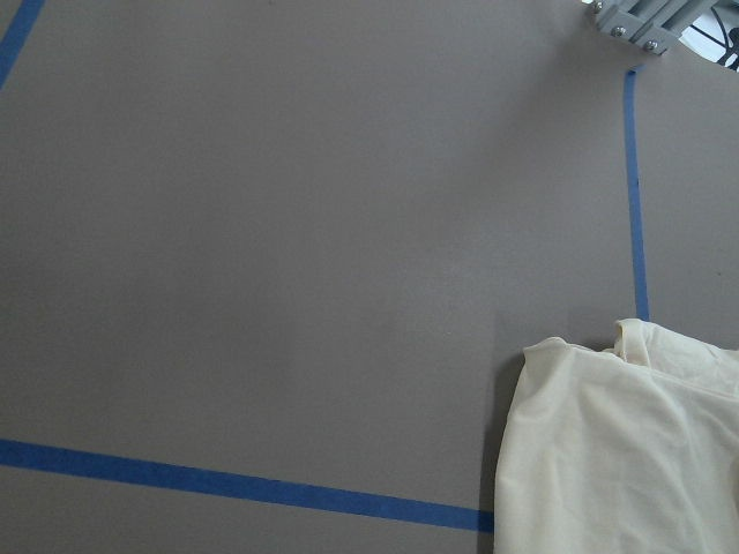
1. What distance is the surface at (671, 105) from the camera at, in centimetres?
43.1 centimeters
2. What's the straight distance from the surface at (669, 495) over to the surface at (596, 184), in centimetres?
20.3 centimeters
3. Estimate how far from the lens the surface at (420, 314) is. Answer in centimetres.
29.9 centimeters
4. What is the depth value of the surface at (36, 178), in centimetres?
25.6 centimeters
